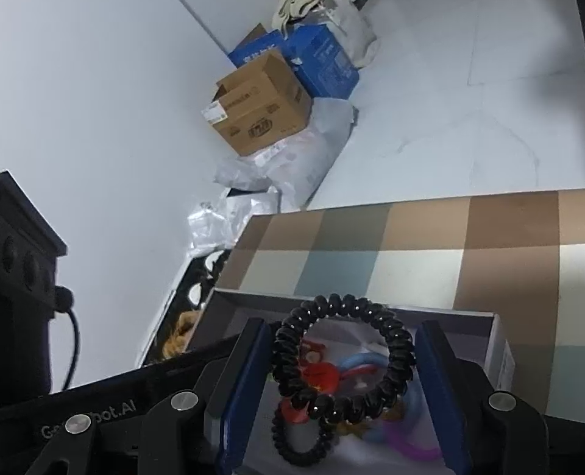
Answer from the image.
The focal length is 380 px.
Input: depth from camera for point column 437, row 233
[A] 24 centimetres
[B] 13 centimetres
Output: A
Input: depth from camera for point column 166, row 206
[A] 109 centimetres
[B] 179 centimetres
[C] 294 centimetres
[D] 483 centimetres
Output: A
Input: depth from camera for point column 432, row 217
[A] 13 centimetres
[B] 25 centimetres
Output: B
